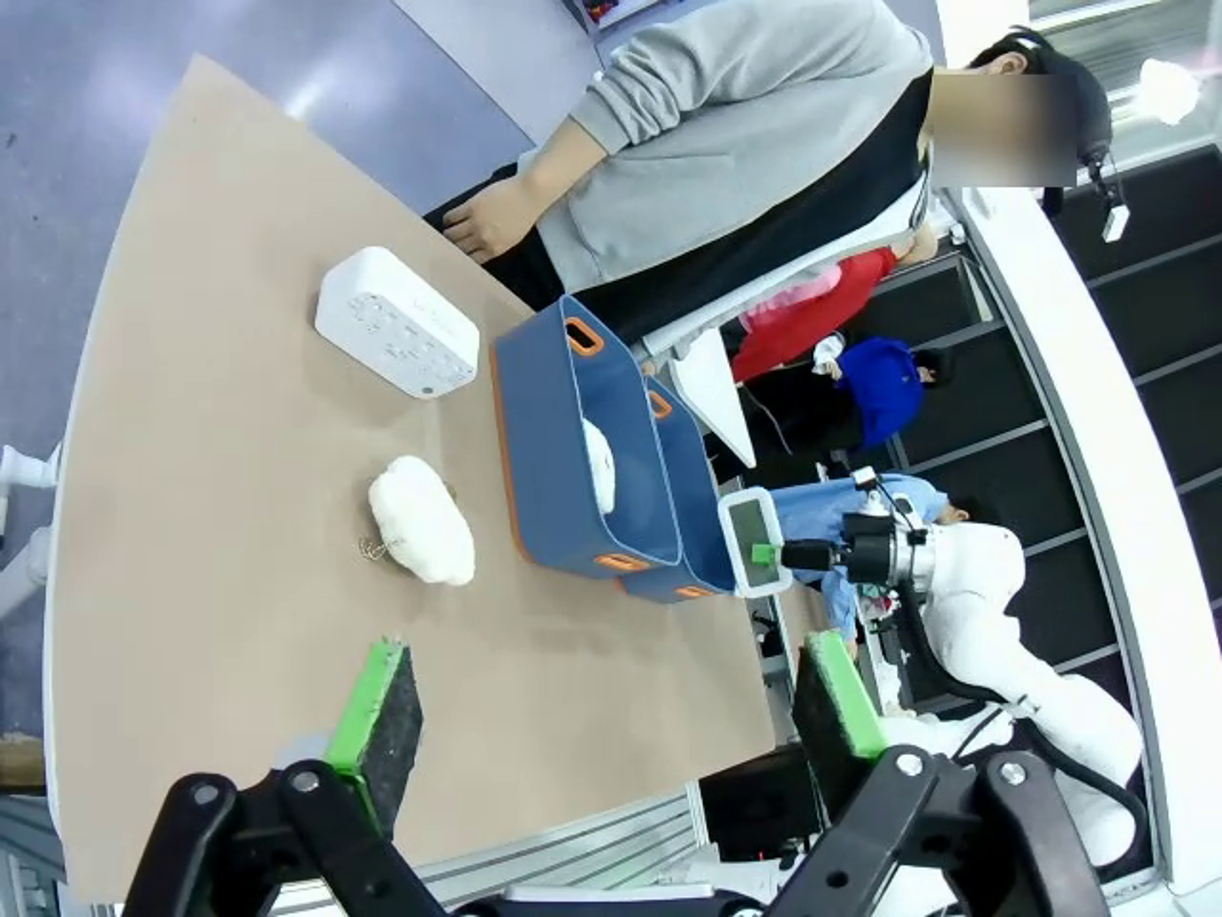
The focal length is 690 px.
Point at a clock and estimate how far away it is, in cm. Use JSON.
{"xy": [396, 321], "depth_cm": 48.1}
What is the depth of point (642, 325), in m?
1.00
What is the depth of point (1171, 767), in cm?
239.9
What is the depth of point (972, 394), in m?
3.37
